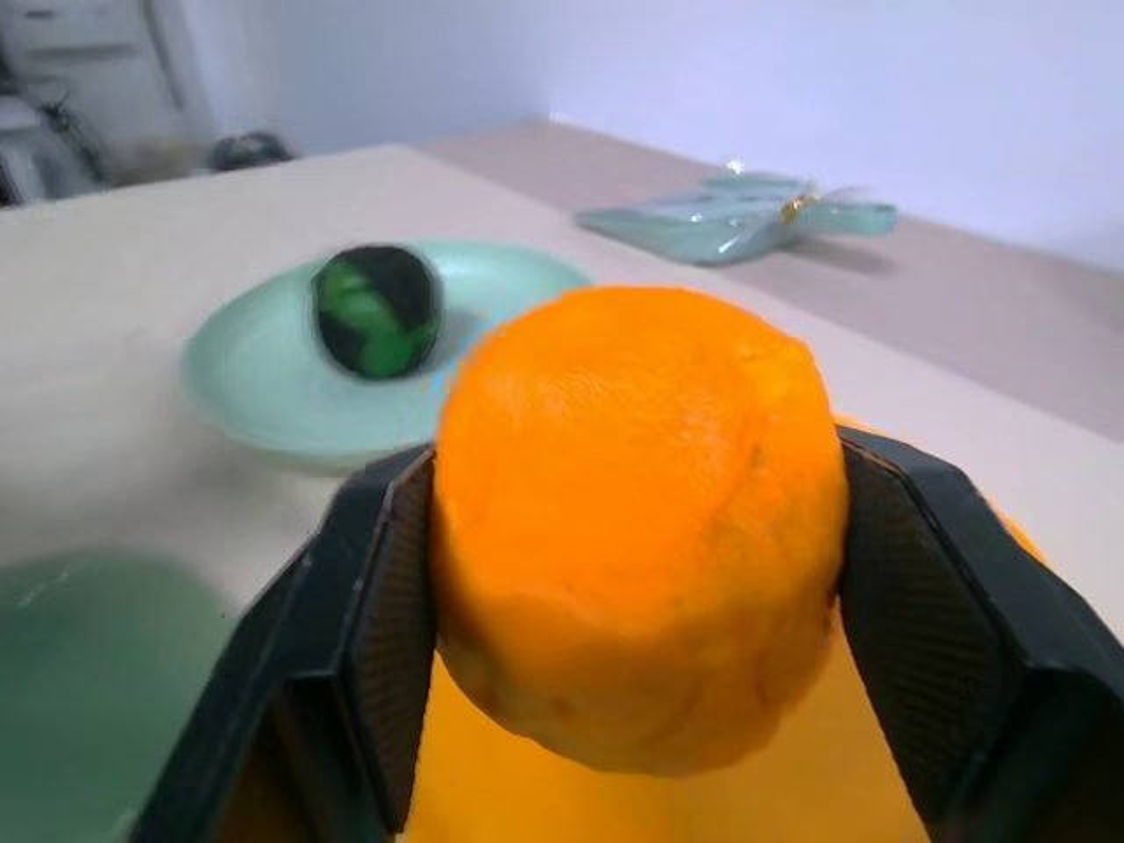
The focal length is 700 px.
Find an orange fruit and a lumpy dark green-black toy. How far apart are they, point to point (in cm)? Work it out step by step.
Orange fruit: at (641, 482), depth ≈ 7.5 cm
Lumpy dark green-black toy: at (376, 294), depth ≈ 30.4 cm
Difference in the image plane ≈ 10.7 cm
Depth difference = 30.4 − 7.5 = 22.9 cm
Straight-line distance = √(difference in the image plane² + depth difference²) = √(10.7² + 22.9²) = 25.3 cm
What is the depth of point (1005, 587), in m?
0.06
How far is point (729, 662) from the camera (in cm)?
7.3
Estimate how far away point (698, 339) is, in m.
0.09
